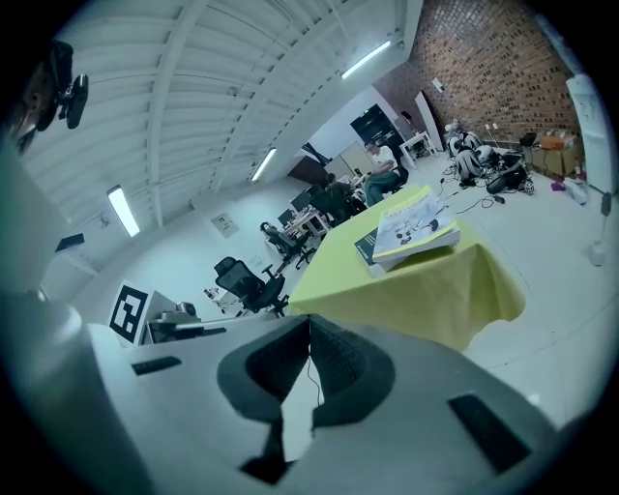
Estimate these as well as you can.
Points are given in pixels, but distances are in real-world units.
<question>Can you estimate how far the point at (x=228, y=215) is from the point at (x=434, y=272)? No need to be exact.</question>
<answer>around 4.1 m</answer>
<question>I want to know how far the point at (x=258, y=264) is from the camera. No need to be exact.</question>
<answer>around 3.6 m</answer>
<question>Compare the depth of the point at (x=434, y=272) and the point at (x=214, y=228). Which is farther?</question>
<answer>the point at (x=214, y=228)</answer>
